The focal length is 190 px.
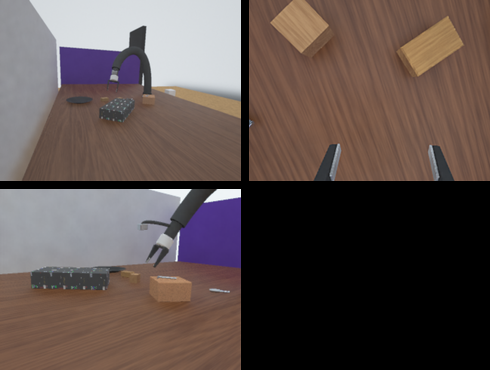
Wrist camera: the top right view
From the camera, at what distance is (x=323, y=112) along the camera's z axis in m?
0.208

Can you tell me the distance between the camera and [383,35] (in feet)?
0.680

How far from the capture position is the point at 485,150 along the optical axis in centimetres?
21.8

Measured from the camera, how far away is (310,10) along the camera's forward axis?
0.561ft

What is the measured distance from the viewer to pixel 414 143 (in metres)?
0.214

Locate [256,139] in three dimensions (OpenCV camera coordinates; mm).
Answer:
(-117, 52, 206)

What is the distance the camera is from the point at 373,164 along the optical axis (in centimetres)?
21.3

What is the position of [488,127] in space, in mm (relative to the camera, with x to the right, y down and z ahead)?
(141, 43, 217)

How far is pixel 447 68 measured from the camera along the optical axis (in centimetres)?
21.1

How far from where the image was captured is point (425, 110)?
213mm

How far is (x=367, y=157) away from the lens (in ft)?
0.696
